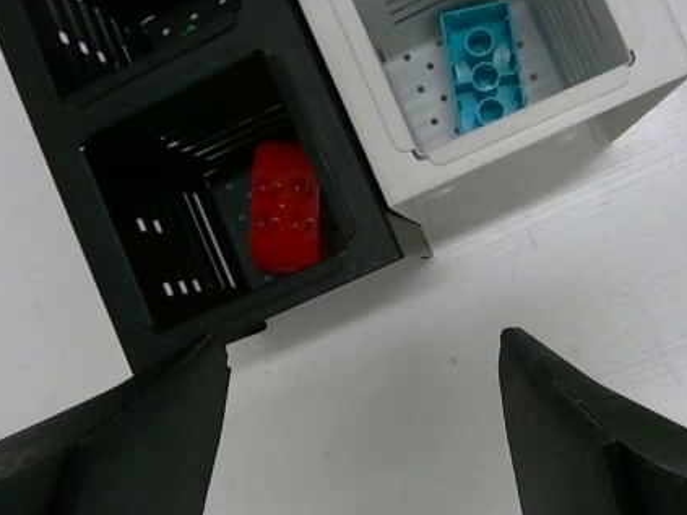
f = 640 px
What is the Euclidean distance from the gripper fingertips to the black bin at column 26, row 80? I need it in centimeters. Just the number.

17.4

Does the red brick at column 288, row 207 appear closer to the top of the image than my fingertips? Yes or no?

Yes

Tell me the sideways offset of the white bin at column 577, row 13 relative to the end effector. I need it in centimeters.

7.6 right

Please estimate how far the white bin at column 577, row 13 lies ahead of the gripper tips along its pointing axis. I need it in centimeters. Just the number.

13.8

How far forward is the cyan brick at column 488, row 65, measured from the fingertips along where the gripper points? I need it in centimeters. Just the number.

17.4

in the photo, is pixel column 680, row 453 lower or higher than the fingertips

Lower

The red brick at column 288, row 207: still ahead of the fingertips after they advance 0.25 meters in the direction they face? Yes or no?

No

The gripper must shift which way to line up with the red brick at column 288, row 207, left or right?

left

